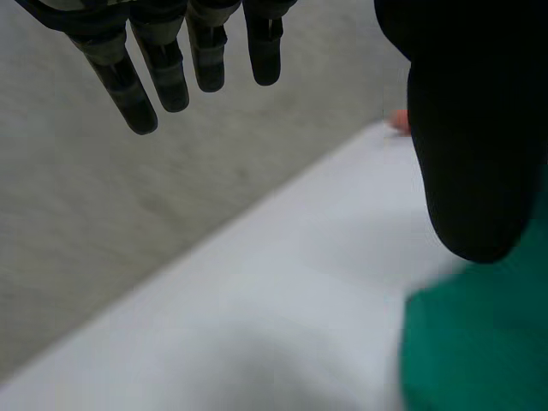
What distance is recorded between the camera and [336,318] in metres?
0.274

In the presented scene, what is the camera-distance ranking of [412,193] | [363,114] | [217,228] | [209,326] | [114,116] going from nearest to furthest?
[209,326], [412,193], [114,116], [217,228], [363,114]

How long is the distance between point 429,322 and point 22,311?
0.526 metres

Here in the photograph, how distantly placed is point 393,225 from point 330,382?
196mm

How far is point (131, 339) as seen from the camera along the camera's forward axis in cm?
40.3

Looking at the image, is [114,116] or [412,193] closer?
[412,193]

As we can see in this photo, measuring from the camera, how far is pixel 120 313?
49.7cm

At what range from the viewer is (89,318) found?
51.9 cm

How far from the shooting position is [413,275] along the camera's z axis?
27.8 centimetres

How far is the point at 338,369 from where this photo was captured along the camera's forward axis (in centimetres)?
22.7

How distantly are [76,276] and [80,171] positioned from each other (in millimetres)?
160

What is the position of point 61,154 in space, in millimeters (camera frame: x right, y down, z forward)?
(-320, -81, 499)

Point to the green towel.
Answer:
(479, 342)

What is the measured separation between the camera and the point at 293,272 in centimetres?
37.0

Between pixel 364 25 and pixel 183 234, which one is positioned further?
pixel 364 25

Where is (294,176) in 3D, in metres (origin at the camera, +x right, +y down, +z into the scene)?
(0.045, -0.072, 0.763)

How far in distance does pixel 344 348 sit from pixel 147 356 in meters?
0.220

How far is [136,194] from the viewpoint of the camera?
56.2cm
